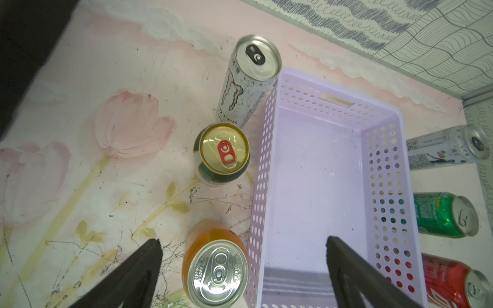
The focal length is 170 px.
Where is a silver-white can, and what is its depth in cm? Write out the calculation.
Location: (255, 64)
Endpoints: (226, 73), (270, 89)
Apparent span = sqrt((270 - 226)^2 + (89 - 73)^2) = 47 px
Physical span: about 5.2 cm
Depth = focal length * physical span / apparent span = 170 * 5.2 / 47 = 18.8 cm
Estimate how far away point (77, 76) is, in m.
0.268
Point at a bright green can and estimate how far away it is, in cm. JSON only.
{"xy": [445, 212], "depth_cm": 25.9}
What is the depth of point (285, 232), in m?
0.294
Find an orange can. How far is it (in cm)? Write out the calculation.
Location: (214, 268)
Endpoints: (182, 263), (247, 263)
Apparent span = 247 - 182 = 65 px
Physical span: about 5.9 cm
Depth = focal length * physical span / apparent span = 170 * 5.9 / 65 = 15.4 cm
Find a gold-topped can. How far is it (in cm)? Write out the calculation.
Location: (221, 146)
Endpoints: (219, 123), (224, 183)
Apparent span = sqrt((224 - 219)^2 + (183 - 123)^2) = 60 px
Physical span: about 6.2 cm
Depth = focal length * physical span / apparent span = 170 * 6.2 / 60 = 17.6 cm
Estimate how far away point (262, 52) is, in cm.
18.9
